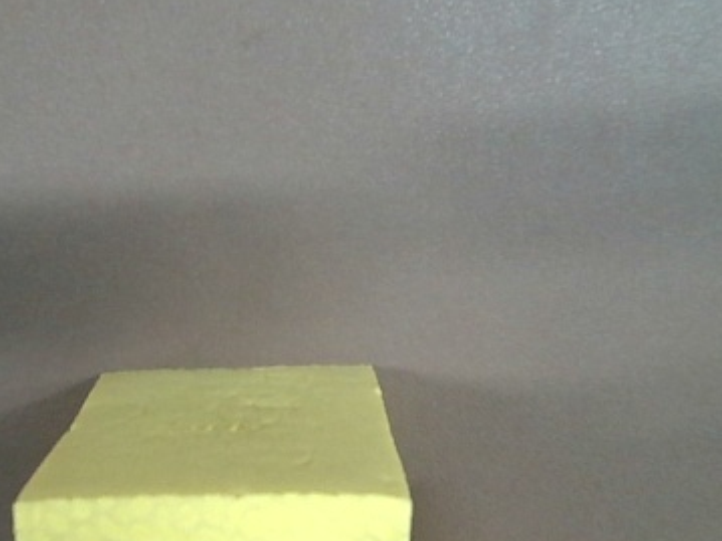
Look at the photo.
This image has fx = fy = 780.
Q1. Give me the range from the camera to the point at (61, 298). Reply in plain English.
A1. The point at (61, 298) appears at a camera distance of 0.162 meters.

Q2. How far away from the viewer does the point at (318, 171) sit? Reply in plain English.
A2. The camera's distance to the point at (318, 171) comes out to 0.162 meters.

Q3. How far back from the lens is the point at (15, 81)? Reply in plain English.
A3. The camera sees the point at (15, 81) at a depth of 0.153 meters.

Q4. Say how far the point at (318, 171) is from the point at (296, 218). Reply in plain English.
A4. Taking depth into account, the point at (318, 171) and the point at (296, 218) are 0.011 meters apart.

